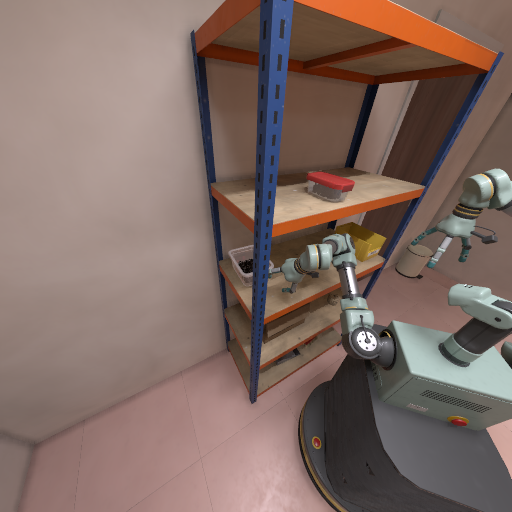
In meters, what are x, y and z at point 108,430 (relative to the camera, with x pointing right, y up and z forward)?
(-0.921, -1.090, 1.186)

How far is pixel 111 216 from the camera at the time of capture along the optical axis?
2.323ft

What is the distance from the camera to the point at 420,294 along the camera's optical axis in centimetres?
220.7

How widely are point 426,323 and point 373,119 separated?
1.95 meters

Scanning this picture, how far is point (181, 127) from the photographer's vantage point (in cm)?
67.0

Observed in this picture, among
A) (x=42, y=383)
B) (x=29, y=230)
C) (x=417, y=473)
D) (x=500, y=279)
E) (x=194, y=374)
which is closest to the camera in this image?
(x=417, y=473)

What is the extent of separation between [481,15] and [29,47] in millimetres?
2093

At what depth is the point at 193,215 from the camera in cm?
86.1

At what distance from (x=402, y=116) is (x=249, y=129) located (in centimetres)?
105.3

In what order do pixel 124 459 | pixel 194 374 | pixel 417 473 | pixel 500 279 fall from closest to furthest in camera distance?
pixel 417 473, pixel 124 459, pixel 194 374, pixel 500 279

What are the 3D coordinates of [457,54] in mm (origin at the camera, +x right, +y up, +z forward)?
(555, 555, 523)

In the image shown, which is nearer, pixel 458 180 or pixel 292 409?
pixel 292 409

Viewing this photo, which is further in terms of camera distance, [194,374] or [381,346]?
[194,374]

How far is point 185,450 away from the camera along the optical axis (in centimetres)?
112.6

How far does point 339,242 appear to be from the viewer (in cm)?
68.2

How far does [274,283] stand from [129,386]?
1238 mm

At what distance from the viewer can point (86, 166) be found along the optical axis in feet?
1.98

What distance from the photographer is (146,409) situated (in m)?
1.28

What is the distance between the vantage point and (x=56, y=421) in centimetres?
111.4

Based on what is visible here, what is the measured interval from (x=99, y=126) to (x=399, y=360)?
1.13 m

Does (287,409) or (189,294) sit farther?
(287,409)

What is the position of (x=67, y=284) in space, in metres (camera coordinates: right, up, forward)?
(-0.751, -0.114, 0.757)

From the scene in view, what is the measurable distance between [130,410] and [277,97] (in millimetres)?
1836
